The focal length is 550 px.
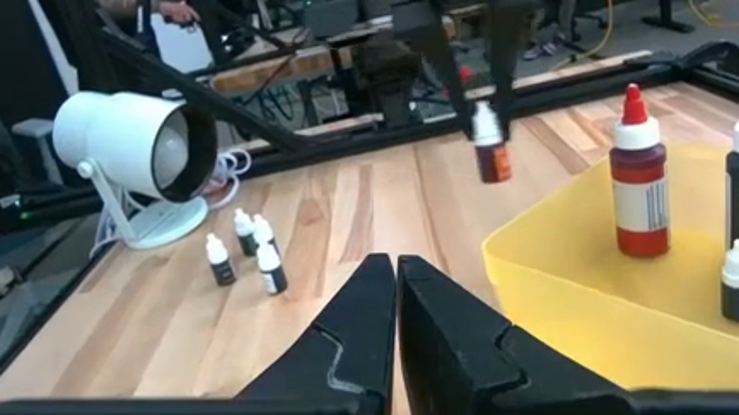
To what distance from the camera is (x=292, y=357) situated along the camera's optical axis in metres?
0.067

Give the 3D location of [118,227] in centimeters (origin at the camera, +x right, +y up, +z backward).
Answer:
(-28.3, -2.3, -61.6)

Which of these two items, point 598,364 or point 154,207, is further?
point 154,207

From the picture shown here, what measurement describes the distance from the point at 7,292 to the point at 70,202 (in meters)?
2.203

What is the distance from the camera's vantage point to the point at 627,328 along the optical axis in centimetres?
26.9

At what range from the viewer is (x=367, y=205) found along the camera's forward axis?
59.3 cm

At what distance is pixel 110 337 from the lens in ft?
1.532

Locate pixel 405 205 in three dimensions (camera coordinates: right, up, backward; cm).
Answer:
(3.6, 0.2, -57.1)

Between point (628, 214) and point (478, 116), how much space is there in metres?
0.143

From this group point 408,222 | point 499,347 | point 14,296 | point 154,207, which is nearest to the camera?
point 499,347

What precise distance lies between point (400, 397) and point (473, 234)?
18.9 cm

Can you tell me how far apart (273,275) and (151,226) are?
25.3 cm

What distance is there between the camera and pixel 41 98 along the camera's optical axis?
9.111 ft

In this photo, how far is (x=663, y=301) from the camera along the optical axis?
354 millimetres

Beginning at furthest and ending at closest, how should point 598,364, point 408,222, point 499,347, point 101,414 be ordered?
point 408,222, point 598,364, point 499,347, point 101,414

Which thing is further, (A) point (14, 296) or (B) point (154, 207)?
(A) point (14, 296)

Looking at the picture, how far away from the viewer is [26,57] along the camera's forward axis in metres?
2.724

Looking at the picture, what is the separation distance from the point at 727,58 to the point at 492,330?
768mm

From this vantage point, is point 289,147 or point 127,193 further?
point 289,147

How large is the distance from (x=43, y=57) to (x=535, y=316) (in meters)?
3.136

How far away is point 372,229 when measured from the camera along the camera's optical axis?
0.539m

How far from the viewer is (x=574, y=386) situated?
0.199ft

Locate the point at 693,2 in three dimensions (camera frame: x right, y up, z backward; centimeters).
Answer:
(262.7, 166.1, -450.6)
